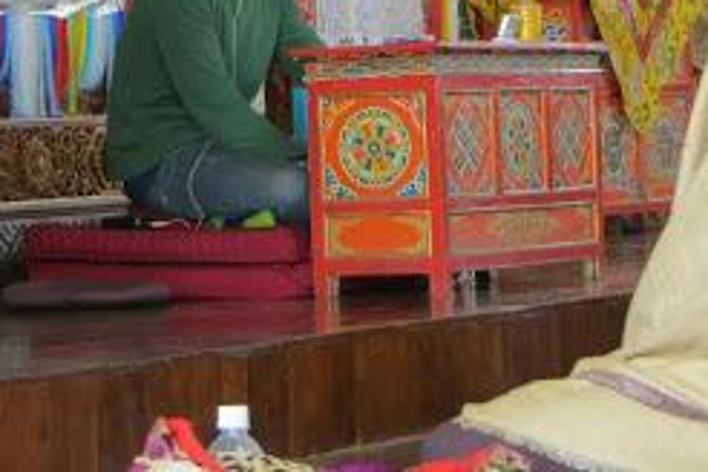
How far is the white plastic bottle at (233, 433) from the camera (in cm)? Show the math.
Opposite edges: (208, 447), (262, 447)
Physical size: about 6.3 cm
Size in pixels = 262 - 208 = 54 px
Focal length: about 2710 px
Depth = focal length * physical size / size in pixels = 2710 * 6.3 / 54 = 316.2 cm
